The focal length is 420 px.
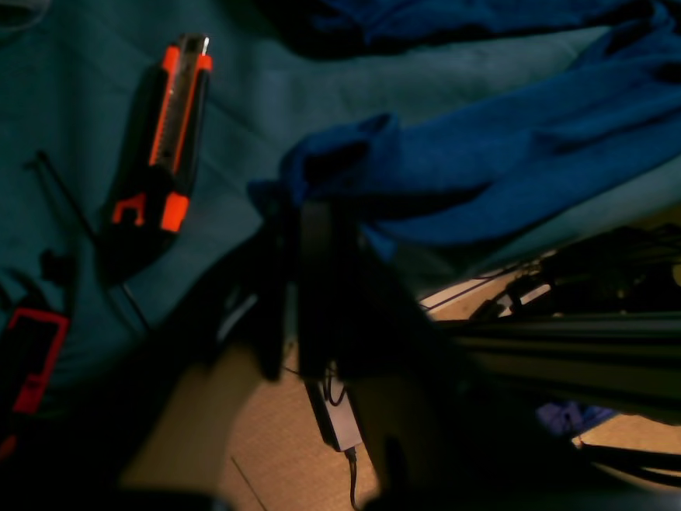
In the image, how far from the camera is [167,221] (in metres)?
0.236

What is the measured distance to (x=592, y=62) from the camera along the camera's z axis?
0.365 meters

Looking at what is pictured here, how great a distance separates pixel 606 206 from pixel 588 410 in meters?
0.185

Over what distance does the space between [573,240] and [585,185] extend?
0.052 m

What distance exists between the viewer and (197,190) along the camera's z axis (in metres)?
0.264

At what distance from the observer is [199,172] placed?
0.875ft

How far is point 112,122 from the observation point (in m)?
0.258

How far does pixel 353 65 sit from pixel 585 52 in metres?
0.203

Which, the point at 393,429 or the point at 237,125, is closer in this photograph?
the point at 393,429

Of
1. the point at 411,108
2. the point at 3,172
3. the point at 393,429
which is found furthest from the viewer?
the point at 411,108

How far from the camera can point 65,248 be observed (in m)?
0.233

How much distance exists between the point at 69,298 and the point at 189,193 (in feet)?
0.299

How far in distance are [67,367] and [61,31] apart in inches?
8.33

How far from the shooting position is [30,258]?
22.7 centimetres

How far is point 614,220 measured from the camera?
0.358 meters

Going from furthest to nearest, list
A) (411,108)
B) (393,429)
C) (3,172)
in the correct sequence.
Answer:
(411,108)
(3,172)
(393,429)

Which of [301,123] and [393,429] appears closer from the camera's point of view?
[393,429]

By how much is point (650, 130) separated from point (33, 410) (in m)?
0.451

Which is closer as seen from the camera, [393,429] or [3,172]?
[393,429]

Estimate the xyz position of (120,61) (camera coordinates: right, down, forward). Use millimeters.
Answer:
(-144, -127, 268)

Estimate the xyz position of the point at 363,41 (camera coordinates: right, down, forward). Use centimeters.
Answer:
(1.6, -15.9, 32.0)

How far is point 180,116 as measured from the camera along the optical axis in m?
0.255

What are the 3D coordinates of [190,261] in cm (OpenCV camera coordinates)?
(-9.2, 0.4, 25.2)
